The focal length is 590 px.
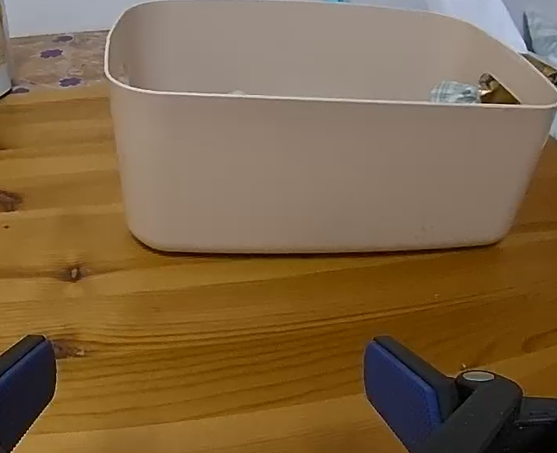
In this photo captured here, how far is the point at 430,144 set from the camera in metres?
0.324

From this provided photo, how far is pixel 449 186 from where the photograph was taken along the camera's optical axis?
349 mm

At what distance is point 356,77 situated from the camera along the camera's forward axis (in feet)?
1.654

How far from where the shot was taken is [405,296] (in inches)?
14.26

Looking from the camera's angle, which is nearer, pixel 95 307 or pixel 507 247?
pixel 95 307

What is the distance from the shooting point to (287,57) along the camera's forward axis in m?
0.485

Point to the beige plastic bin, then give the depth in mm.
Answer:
(316, 177), 328 mm

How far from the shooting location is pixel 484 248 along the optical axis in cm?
41.1

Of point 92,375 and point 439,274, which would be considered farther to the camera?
point 439,274

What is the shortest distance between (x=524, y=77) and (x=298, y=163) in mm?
206

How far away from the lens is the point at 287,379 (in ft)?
0.993

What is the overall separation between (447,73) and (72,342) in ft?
1.257

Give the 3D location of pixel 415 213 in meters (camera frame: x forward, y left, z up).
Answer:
(0.358, -0.084, 0.008)

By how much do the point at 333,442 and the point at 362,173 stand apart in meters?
0.147

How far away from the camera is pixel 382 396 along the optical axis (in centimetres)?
13.1

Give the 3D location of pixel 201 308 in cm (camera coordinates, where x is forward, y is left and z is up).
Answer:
(33.8, 4.4, -4.8)

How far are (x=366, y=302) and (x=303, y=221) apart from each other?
0.063 meters

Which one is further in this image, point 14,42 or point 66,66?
point 14,42
